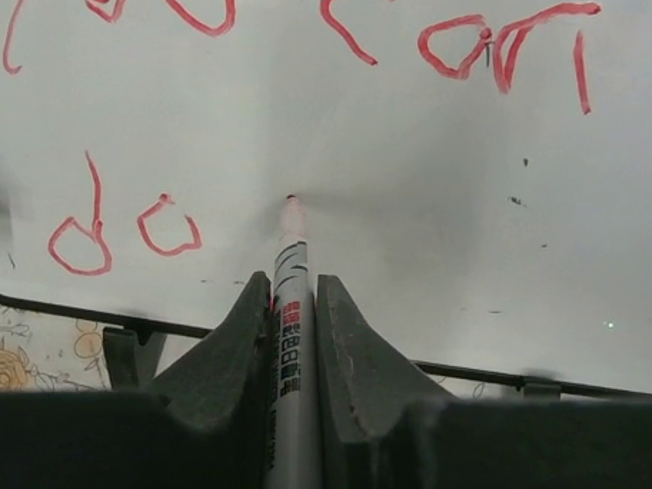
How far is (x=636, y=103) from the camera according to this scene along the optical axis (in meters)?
0.171

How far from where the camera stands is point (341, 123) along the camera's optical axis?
185 millimetres

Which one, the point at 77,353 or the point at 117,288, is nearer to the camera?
the point at 117,288

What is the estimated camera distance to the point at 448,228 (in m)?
0.204

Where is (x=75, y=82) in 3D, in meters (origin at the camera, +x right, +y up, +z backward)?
(-0.078, 0.051, -0.187)

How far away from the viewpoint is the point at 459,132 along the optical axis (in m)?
0.183

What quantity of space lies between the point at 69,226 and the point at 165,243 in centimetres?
3.7

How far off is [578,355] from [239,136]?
145 mm

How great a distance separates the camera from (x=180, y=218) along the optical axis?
0.704 ft

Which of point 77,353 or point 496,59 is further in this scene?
point 77,353

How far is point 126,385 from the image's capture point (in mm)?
246

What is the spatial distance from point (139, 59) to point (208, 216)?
0.058m

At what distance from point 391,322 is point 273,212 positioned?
0.062 metres

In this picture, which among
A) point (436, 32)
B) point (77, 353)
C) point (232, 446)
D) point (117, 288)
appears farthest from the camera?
point (77, 353)

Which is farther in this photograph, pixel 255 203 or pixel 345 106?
pixel 255 203

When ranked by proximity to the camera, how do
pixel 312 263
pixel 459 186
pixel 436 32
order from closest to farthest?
pixel 436 32 < pixel 459 186 < pixel 312 263

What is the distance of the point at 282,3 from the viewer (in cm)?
16.5

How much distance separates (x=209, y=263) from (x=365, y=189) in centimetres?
6.6

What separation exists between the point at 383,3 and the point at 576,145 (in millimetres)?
70

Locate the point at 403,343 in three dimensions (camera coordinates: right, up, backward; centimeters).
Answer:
(2.9, -3.7, -23.6)

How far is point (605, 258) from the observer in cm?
20.3

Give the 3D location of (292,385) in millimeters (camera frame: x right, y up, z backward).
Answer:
(-6, -24, -108)

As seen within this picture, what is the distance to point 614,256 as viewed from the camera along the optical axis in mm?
203
